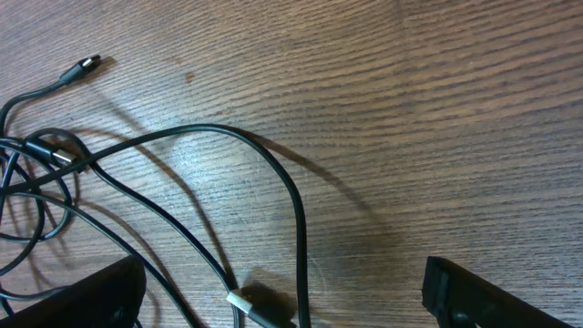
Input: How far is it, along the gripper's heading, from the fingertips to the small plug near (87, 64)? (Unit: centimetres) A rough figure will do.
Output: 9 cm.
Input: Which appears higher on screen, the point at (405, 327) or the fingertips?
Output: The fingertips.
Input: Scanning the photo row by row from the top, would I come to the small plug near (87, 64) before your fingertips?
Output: Yes.
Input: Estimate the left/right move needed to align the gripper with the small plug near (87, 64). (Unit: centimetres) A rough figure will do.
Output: Left by 11 cm.
